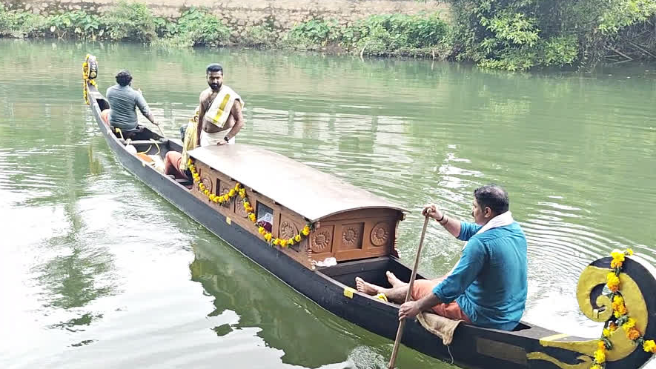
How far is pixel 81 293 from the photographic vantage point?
240 inches

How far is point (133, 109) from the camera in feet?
34.7

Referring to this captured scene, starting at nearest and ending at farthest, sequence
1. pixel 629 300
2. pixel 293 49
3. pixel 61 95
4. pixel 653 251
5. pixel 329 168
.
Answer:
pixel 629 300, pixel 653 251, pixel 329 168, pixel 61 95, pixel 293 49

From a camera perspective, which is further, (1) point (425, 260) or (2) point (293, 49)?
(2) point (293, 49)

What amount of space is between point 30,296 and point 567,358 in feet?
15.1

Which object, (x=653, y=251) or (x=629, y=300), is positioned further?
(x=653, y=251)

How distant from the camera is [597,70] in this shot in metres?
24.2

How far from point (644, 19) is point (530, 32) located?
13.2 feet

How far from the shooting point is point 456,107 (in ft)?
52.9

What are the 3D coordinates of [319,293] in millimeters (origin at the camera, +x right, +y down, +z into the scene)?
(-75, 928, 5659)

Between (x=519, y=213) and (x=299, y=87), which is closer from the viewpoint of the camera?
(x=519, y=213)

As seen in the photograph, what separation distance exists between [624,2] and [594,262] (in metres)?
21.4

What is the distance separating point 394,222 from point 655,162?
23.7 ft

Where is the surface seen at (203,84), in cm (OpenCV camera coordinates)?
(-342, -274, 1827)

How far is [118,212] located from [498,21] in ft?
61.2

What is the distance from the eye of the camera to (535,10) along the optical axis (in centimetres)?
2383

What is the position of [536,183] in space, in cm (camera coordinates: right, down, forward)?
(309, -2, 977)

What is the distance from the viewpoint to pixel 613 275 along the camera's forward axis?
3.71m

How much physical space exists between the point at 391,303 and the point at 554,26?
2154 centimetres

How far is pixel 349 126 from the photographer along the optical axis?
13413 mm

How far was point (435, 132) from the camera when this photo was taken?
1317 cm

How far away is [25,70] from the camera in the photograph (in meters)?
19.4

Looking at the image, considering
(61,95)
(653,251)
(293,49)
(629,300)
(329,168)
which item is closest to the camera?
(629,300)
